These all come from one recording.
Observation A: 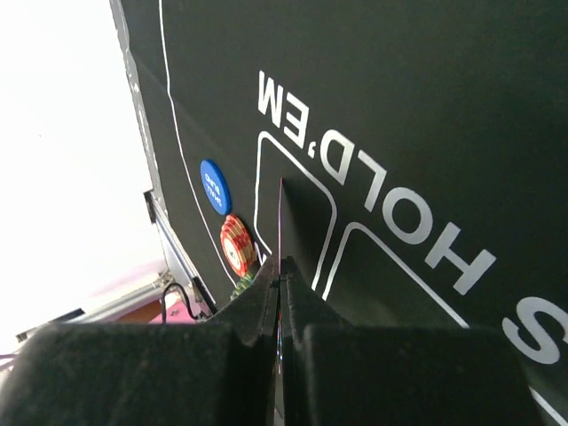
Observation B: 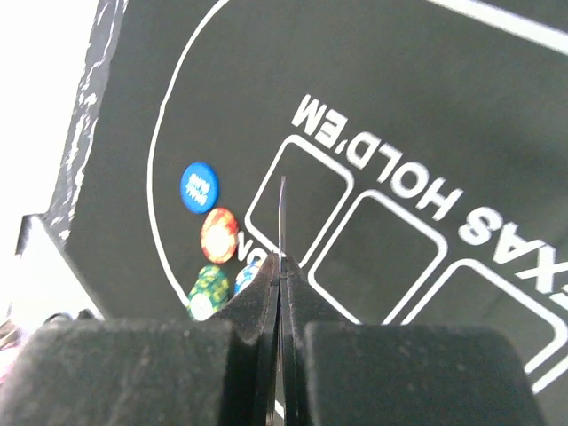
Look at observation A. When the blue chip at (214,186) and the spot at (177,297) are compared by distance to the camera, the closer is the blue chip at (214,186).
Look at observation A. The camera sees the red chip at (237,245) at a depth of 26.3 cm.
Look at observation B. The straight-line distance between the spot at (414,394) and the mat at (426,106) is 22.9 cm.
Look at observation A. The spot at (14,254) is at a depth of 60.3 cm.
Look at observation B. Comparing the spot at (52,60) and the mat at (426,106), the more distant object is the spot at (52,60).
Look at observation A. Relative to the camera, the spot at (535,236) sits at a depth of 9.1 cm.
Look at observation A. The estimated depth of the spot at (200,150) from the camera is 30.6 cm.
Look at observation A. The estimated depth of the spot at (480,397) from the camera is 2.9 cm.
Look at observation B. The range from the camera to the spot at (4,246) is 60.2 cm.
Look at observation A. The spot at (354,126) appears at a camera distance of 13.3 cm.
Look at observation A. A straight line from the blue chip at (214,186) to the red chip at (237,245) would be 6.3 cm long.
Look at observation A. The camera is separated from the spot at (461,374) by 3.1 cm.
